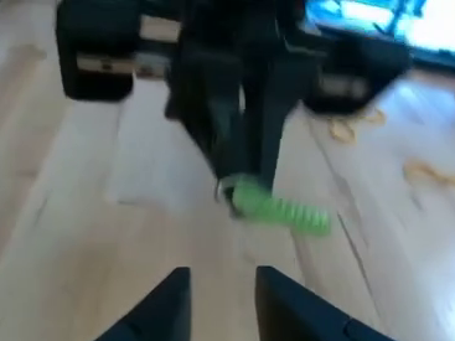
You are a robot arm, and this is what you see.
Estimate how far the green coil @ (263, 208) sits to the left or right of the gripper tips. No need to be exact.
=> 2 cm to the right
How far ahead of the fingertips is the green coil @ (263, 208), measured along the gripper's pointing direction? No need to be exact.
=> roughly 9 cm
